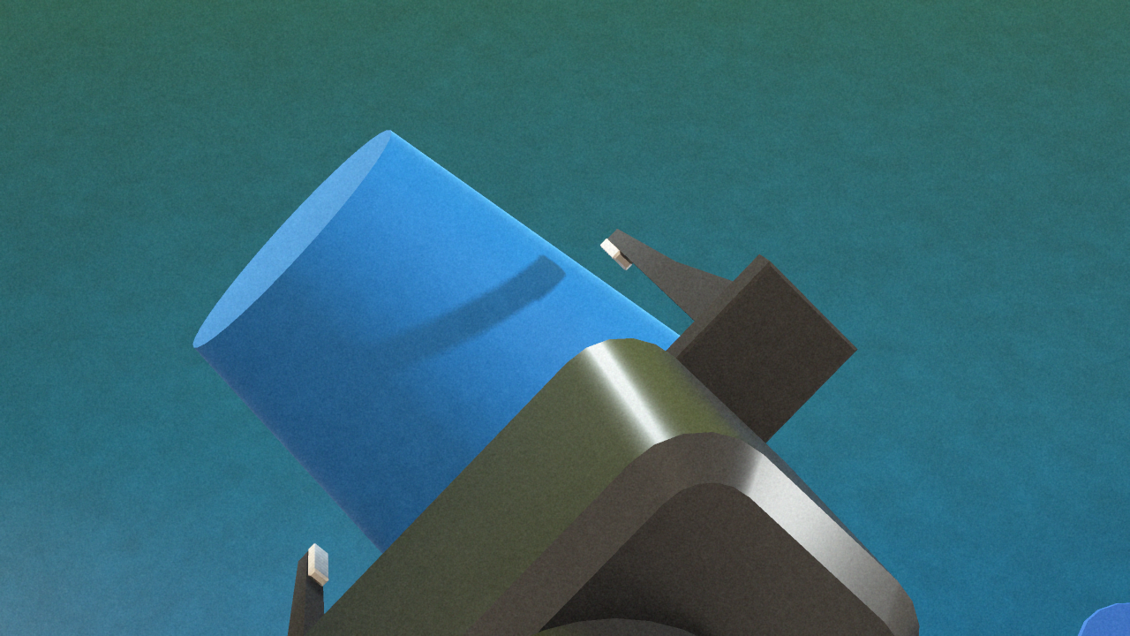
Is the surface at (x=1125, y=5) located more distant from the camera compared to the surface at (x=315, y=518)?
(1) Yes
(2) No
1
Camera-to-surface at (x=541, y=319) range? A rough figure will do.
1 ft
Say which is nearer to the lens: the surface at (x=1050, y=154) or the surface at (x=850, y=332).
(1) the surface at (x=850, y=332)
(2) the surface at (x=1050, y=154)
1
